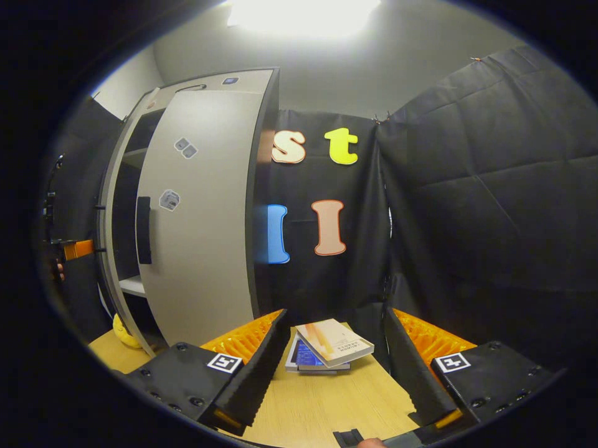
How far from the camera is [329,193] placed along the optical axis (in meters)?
1.01

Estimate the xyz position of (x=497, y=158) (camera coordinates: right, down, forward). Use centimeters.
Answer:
(53.9, -22.4, 31.5)

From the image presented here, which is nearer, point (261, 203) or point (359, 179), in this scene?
point (261, 203)

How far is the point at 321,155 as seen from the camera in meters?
1.03

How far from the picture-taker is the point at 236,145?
40.7cm

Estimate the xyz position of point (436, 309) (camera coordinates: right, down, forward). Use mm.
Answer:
(541, 404, 599)

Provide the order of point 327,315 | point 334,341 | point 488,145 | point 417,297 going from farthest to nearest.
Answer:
1. point 327,315
2. point 417,297
3. point 334,341
4. point 488,145

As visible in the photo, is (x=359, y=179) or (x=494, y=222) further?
(x=359, y=179)

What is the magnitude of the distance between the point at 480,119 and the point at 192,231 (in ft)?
2.89

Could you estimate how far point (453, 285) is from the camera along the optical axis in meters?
0.51

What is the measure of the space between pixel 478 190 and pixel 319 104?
1.08 metres

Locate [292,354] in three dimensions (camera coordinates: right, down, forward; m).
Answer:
(-0.051, 0.523, 0.566)

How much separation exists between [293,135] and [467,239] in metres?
1.01

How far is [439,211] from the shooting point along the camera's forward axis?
0.58 meters

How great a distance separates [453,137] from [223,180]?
0.74 m

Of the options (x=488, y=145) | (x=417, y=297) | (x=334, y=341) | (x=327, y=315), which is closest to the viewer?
(x=488, y=145)

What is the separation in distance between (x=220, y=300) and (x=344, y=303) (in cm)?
78.3

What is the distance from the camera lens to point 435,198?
1.974 ft

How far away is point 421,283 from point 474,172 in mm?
576

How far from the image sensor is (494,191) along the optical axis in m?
0.34

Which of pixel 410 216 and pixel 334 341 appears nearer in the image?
pixel 334 341

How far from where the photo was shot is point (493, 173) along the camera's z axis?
33.8cm

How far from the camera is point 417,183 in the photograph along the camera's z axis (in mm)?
708
